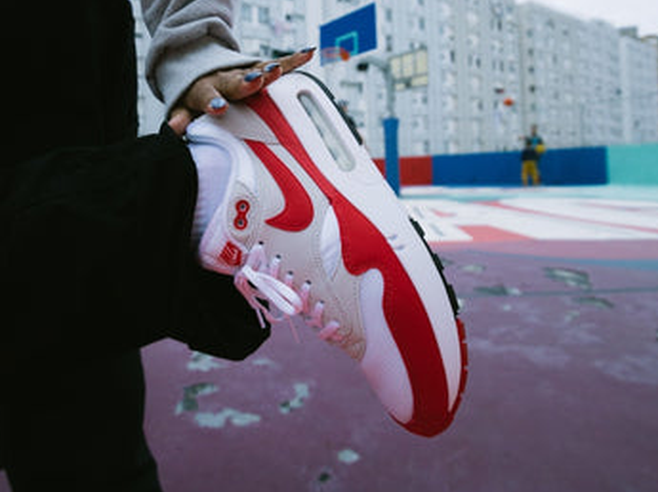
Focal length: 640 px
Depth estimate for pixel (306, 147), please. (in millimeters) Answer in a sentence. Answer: The estimated depth of pixel (306, 147) from the camera is 568 millimeters.
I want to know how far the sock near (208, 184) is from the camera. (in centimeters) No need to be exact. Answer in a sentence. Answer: From the lens, the sock near (208, 184) is about 52 centimeters away.
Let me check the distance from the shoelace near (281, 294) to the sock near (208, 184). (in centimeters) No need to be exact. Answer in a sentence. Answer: The real-world distance between the shoelace near (281, 294) and the sock near (208, 184) is approximately 11 centimeters.
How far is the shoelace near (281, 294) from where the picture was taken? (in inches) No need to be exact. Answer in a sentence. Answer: From the viewpoint of this photo, the shoelace near (281, 294) is 21 inches away.
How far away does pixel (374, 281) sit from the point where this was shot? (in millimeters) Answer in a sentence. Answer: The z-distance from the camera to pixel (374, 281) is 562 millimeters.
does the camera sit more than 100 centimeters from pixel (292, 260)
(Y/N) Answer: N
